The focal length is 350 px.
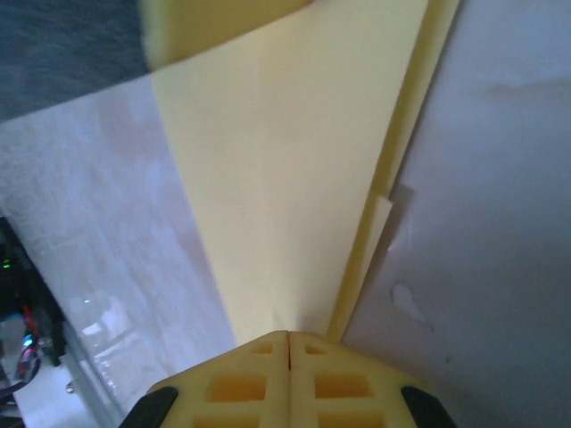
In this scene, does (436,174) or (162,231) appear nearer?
(436,174)

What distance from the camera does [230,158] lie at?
107mm

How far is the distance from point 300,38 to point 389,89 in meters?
0.026

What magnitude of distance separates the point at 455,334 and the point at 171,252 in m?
0.111

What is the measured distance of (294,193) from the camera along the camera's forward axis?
92 mm

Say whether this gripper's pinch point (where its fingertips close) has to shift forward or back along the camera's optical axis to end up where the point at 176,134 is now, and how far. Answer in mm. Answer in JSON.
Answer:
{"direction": "forward", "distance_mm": 32}

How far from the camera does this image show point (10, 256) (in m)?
0.366

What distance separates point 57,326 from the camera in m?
0.312

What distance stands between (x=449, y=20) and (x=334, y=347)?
0.069 meters

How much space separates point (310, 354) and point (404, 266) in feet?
0.092

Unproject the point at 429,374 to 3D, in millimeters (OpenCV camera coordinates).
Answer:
(32, 35, 76)

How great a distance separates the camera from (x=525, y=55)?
5.4cm

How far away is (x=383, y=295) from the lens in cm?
8.1

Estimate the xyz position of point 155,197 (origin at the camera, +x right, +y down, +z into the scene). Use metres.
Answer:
(-0.054, -0.008, 0.145)

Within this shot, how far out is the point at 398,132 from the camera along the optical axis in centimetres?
7.0

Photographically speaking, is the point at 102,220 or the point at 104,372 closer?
the point at 102,220

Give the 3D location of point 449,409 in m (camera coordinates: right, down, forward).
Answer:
(0.035, 0.041, 0.075)

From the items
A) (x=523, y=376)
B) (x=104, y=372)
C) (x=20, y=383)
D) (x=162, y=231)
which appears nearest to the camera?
(x=523, y=376)

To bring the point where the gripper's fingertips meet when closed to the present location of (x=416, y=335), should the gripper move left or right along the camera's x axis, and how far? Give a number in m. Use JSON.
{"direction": "right", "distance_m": 0.028}

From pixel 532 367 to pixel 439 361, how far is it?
0.056 ft

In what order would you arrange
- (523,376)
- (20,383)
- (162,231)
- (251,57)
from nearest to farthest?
(523,376) < (251,57) < (162,231) < (20,383)

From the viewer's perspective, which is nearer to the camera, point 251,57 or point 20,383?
point 251,57

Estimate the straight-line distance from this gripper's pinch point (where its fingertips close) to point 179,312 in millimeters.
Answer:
74

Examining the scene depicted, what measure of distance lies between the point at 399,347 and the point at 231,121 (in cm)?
7.6

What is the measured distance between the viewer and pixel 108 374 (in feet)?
0.800

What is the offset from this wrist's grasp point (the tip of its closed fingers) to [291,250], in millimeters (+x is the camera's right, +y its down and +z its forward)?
(1, -26, 3)

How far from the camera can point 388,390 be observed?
0.063 metres
